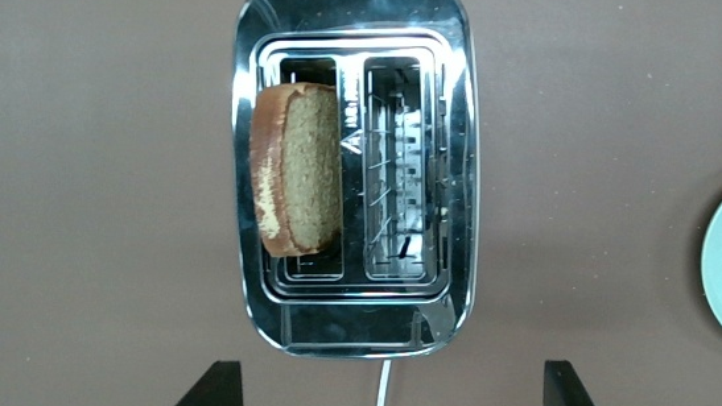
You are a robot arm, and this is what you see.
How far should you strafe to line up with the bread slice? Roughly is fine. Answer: It's 65 millimeters to the left.
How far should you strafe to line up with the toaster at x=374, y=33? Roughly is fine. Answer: It's 22 millimeters to the left.
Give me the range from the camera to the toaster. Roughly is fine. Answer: 310 millimeters, roughly.
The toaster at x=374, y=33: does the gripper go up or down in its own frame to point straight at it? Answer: The gripper should go up.
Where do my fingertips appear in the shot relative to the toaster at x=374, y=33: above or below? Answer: In the shot, the fingertips are below the toaster at x=374, y=33.
